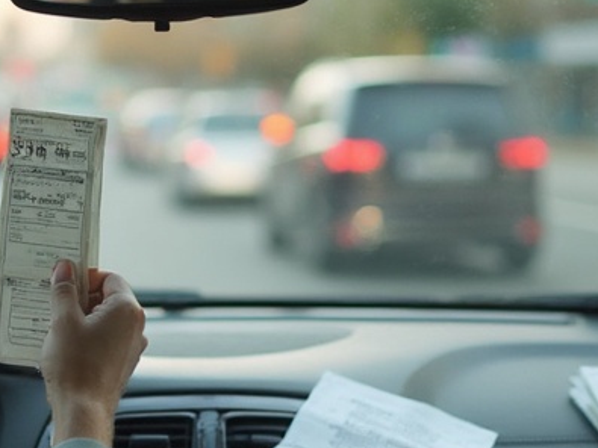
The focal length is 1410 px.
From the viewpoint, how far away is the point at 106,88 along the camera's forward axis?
15.4 meters

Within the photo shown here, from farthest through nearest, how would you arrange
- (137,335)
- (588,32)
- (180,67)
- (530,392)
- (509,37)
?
(180,67), (509,37), (588,32), (530,392), (137,335)

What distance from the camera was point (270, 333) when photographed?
4.00 metres

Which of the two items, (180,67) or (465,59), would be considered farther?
(180,67)

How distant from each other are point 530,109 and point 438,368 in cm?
805

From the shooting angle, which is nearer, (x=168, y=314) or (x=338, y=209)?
(x=168, y=314)

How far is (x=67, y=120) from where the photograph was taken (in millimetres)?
2243

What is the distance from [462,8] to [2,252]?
3.11 meters

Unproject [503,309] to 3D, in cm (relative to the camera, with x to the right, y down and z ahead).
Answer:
(62, 26, 436)

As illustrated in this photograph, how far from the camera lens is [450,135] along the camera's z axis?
1099cm

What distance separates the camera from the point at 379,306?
4.32 metres

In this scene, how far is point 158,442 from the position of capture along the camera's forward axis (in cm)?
331

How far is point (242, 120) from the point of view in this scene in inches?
730

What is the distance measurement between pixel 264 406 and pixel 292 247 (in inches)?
346

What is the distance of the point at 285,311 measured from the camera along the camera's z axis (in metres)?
4.28

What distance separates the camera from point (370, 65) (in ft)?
43.1

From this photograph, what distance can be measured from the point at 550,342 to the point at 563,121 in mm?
5620

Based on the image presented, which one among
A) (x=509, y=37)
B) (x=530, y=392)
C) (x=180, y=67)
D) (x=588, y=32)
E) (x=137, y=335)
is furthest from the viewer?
(x=180, y=67)

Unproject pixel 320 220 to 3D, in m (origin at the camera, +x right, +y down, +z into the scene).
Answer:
(0.17, -0.03, 11.46)

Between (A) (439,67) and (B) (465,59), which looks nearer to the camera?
(A) (439,67)

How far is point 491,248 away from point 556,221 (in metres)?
5.59

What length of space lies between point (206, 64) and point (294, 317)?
12804mm

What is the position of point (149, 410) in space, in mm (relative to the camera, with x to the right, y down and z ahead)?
(-363, 454, 3394)
